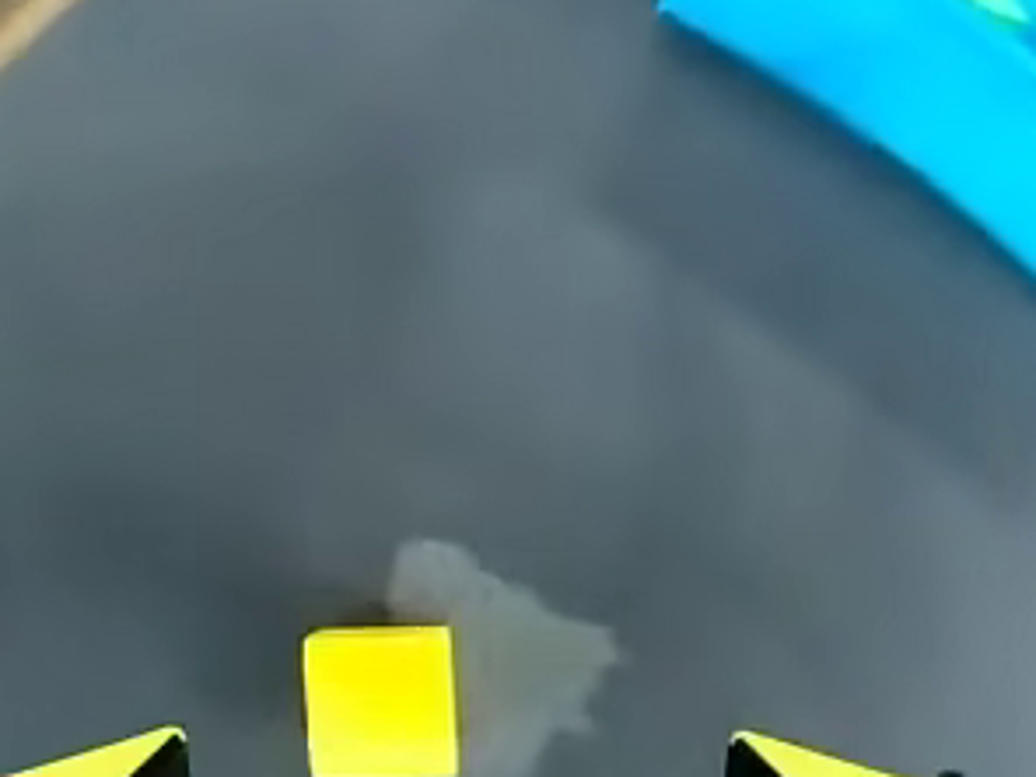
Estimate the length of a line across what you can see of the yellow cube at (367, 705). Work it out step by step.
True size ≈ 3.0 cm
Edge pixels: (306, 705), (453, 705)
Size in pixels = 453 - 306 = 147 px
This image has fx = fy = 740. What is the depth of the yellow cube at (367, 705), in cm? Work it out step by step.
Depth = focal length * true size / size in pixels = 740 * 3.0 / 147 = 15.1 cm
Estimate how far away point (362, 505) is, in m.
0.179
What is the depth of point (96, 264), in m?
0.188
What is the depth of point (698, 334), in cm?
18.8
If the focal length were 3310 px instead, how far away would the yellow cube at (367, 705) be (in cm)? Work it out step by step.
Depth = focal length * true size / size in pixels = 3310 * 3.0 / 147 = 67.6 cm
